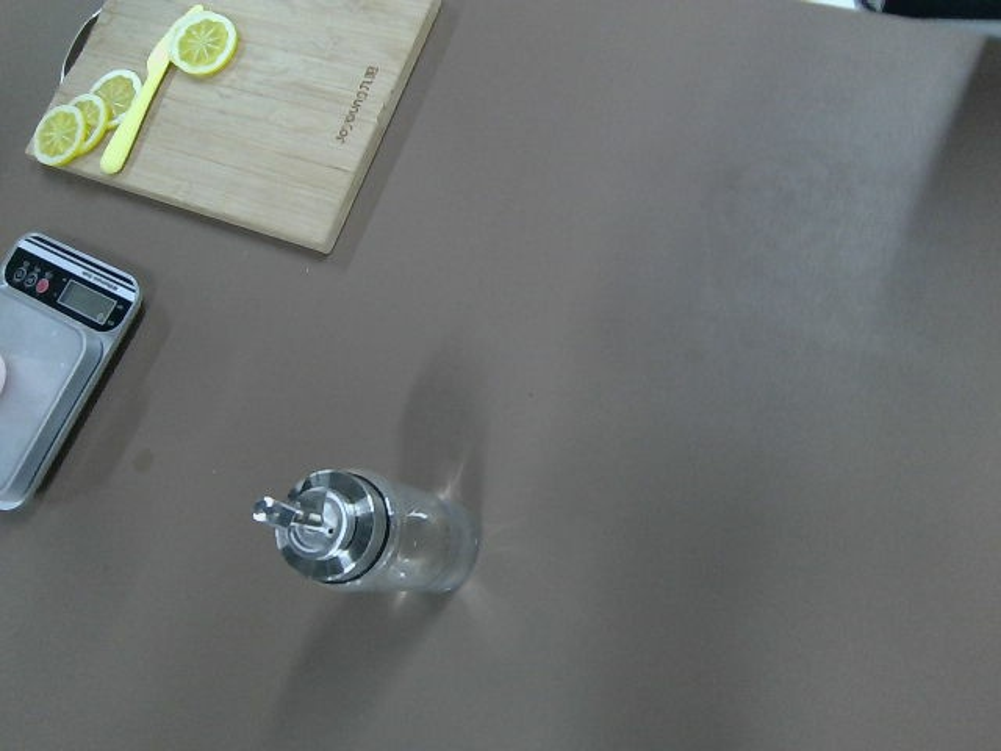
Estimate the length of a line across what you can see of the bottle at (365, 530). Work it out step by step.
Actual size ≈ 5.6 cm
Endpoints: (353, 590), (378, 475)
Size in pixels = √((378 − 353)² + (590 − 475)²) = 118 px
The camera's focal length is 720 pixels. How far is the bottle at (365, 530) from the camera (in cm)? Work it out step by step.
Depth = focal length × actual size / size in pixels = 720 × 5.6 / 118 = 34.2 cm
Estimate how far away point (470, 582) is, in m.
0.48
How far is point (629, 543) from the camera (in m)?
0.46
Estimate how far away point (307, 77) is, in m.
0.60
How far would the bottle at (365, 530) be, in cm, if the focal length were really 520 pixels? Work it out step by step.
Depth = focal length × actual size / size in pixels = 520 × 5.6 / 118 = 24.7 cm
